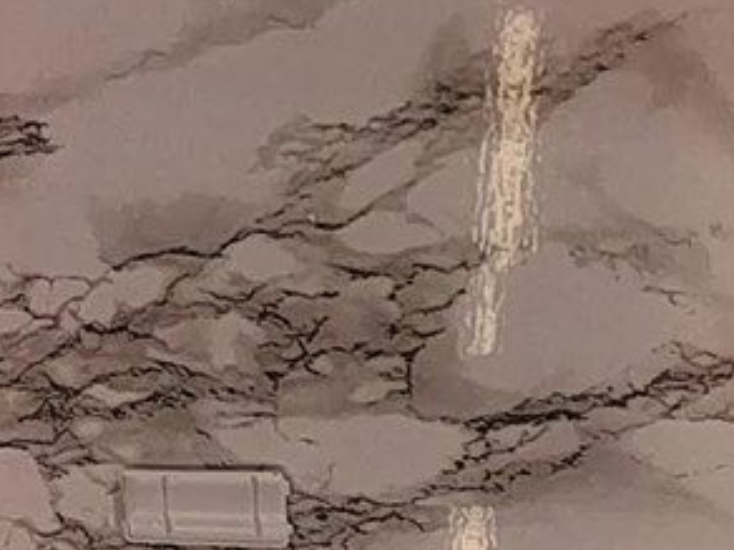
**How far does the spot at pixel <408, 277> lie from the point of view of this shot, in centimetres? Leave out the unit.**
25.2

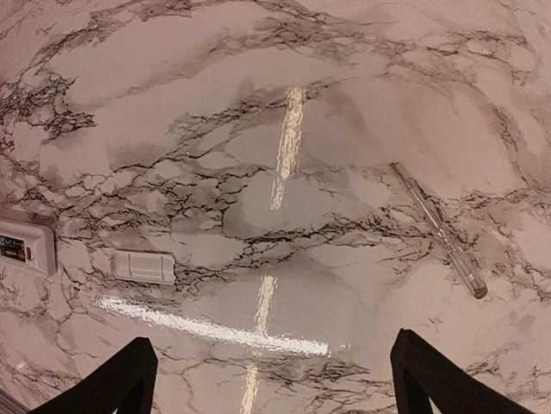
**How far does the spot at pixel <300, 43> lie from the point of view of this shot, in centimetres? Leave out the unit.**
19.9

